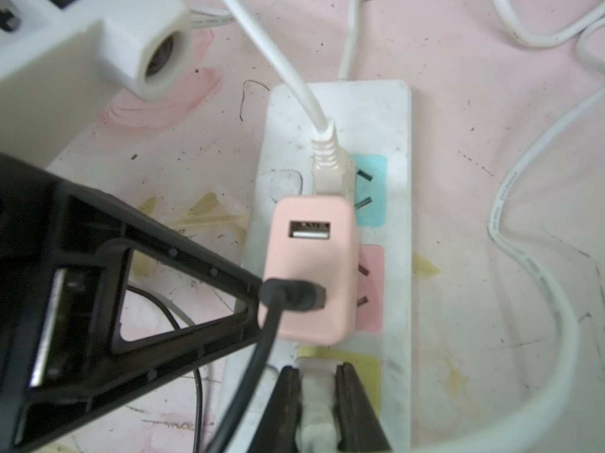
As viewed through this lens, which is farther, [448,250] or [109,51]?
[448,250]

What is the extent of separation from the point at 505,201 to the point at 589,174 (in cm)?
4.5

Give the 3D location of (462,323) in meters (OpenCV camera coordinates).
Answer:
(0.079, 0.044, 0.133)

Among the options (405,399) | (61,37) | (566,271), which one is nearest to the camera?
(61,37)

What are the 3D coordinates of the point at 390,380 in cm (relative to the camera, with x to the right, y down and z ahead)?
(3.5, 5.7, 11.0)

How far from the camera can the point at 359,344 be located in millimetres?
115

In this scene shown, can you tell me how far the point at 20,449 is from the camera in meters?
0.071

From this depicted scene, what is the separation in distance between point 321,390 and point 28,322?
0.254 feet

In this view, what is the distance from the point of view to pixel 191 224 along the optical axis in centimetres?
17.6

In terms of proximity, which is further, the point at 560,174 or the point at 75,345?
the point at 560,174

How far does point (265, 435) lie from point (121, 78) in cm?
10.5

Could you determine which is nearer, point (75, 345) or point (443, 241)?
point (75, 345)

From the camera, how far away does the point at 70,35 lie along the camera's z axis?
0.253 feet

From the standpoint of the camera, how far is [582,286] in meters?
0.127

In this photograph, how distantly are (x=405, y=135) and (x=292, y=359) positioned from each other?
0.111 meters

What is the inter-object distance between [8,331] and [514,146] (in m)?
0.218

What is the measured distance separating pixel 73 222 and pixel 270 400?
7.2 centimetres

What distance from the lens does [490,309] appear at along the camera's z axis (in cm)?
13.2

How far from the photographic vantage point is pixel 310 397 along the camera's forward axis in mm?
79

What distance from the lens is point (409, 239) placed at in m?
0.123

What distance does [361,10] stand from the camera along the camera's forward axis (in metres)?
0.199

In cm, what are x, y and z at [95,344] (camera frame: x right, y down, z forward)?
(-6.0, 3.2, 8.4)

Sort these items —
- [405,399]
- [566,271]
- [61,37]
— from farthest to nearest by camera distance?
1. [566,271]
2. [405,399]
3. [61,37]
